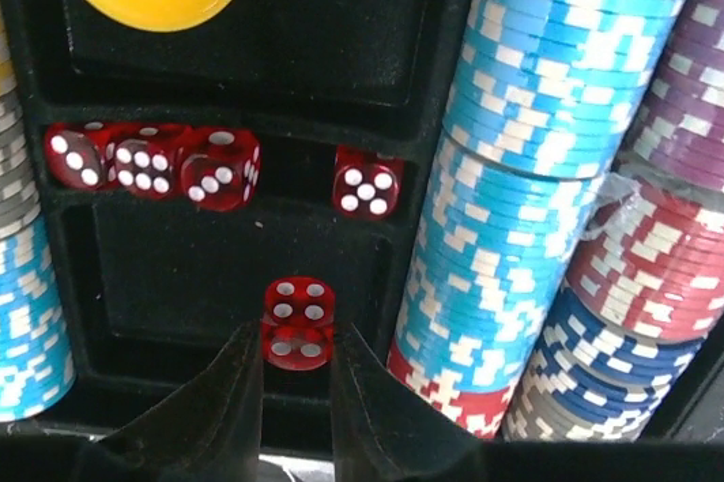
| the red dice near 369,172 z distance from camera | 150 mm |
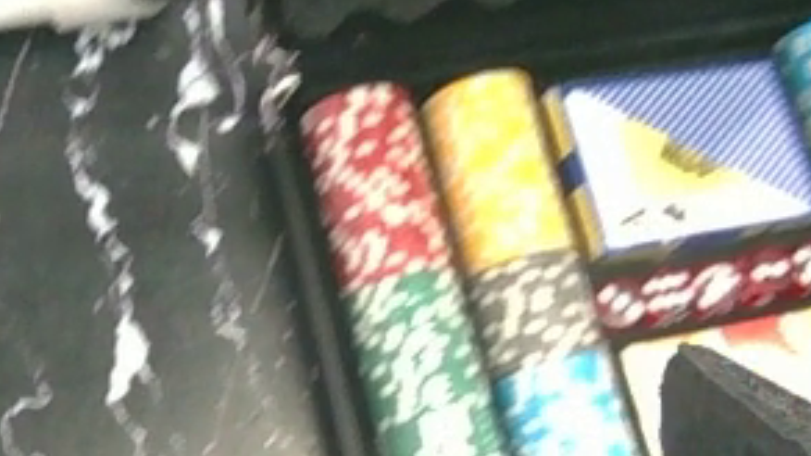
| the yellow disc z distance from camera | 413 mm |
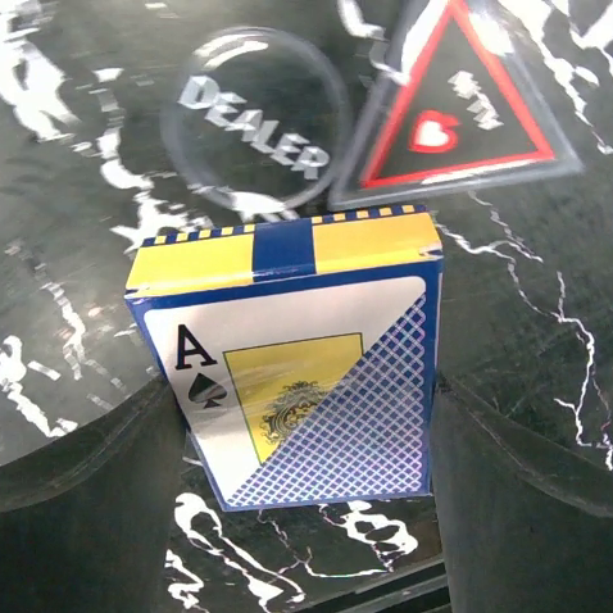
| the blue-checked card deck z distance from camera | 114 mm |
